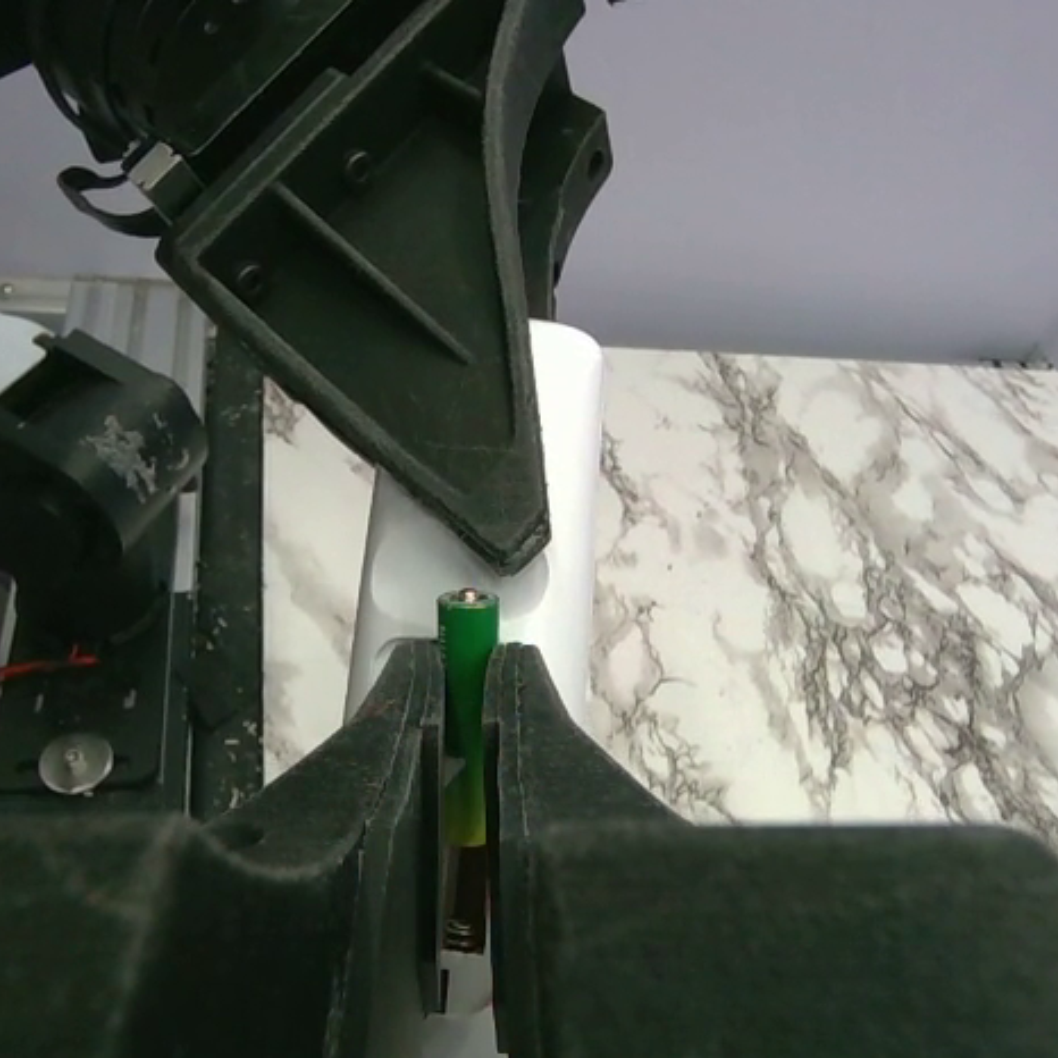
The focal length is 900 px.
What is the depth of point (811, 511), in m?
0.601
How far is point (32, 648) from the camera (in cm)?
41.7
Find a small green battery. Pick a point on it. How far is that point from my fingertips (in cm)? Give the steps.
Where the fingertips would meet: at (473, 667), depth ≈ 14.9 cm
Small green battery: at (466, 611), depth ≈ 13.9 cm
Forward = object depth - fingertip depth = 13.9 - 14.9 = -1.0 cm
Right of the fingertips ≈ -0.1 cm
Down from the fingertips ≈ -1.0 cm
Distance = √(forward² + right² + down²) = √((-1.0)² + (-0.1)² + (-1.0)²) = 1.4 cm
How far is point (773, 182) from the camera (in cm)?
65.5
